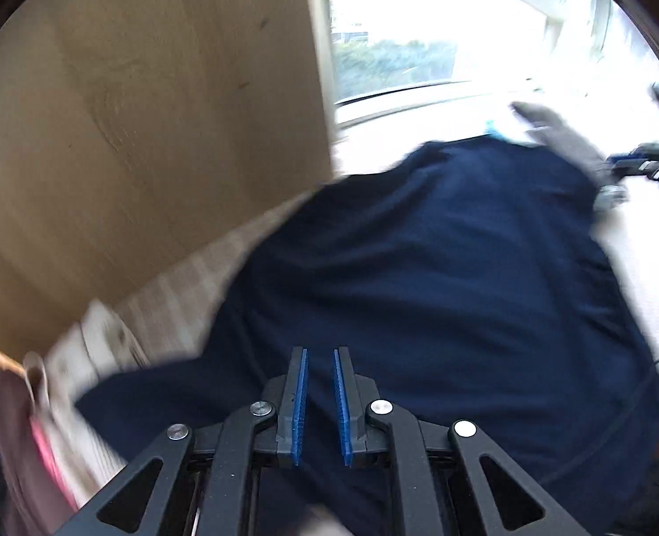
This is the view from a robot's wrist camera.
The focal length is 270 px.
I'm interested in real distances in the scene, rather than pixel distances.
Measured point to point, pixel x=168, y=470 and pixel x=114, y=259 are twelve inches apart.
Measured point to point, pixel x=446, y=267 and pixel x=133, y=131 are thirteen inches apart.
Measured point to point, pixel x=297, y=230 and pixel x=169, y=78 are eight inches apart.
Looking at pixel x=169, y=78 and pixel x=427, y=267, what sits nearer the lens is pixel x=169, y=78.
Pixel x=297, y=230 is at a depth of eleven inches.
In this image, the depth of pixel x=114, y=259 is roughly ten inches.
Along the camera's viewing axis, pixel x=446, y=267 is ten inches out.
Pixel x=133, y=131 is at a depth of seven inches.
